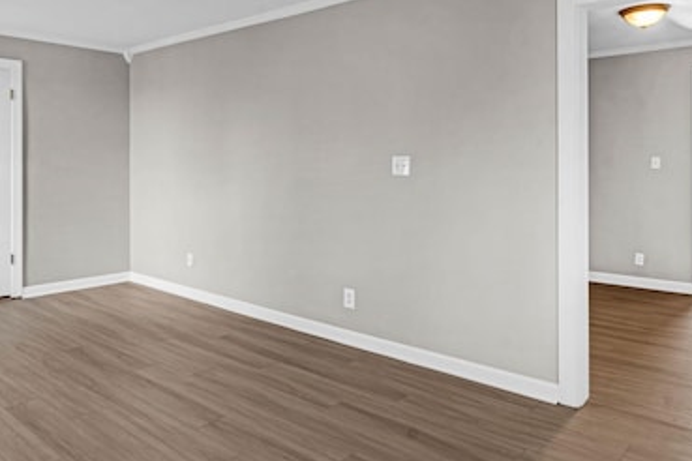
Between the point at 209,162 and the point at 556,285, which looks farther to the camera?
the point at 209,162

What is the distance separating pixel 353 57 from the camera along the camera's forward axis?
13.3ft

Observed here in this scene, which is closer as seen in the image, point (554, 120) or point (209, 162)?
point (554, 120)

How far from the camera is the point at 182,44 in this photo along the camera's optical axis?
17.4ft

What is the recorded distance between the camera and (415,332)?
3.93 m

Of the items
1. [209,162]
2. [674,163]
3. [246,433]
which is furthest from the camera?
[674,163]

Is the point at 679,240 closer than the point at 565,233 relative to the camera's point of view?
No

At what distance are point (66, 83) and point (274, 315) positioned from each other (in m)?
3.09

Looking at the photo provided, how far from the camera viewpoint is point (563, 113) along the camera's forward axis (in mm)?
3202

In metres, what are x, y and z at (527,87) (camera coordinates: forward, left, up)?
(3.32, -1.00, 0.81)

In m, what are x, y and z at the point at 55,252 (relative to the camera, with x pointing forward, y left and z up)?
(5.45, 2.84, -0.21)

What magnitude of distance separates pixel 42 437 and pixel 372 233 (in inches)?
91.6

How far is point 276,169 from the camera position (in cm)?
464

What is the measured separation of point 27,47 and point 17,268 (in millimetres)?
2074

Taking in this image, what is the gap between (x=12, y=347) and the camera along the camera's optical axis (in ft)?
12.9

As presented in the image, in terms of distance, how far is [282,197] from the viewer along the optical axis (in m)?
4.63

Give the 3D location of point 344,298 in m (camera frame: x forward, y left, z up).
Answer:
(4.30, 0.04, -0.48)

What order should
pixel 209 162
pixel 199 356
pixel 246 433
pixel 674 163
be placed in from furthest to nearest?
pixel 674 163
pixel 209 162
pixel 199 356
pixel 246 433

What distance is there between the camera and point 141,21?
4730mm

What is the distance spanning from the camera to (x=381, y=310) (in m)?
4.08

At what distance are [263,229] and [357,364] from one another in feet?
4.80

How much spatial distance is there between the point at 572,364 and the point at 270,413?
161cm

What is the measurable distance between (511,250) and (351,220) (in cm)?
117
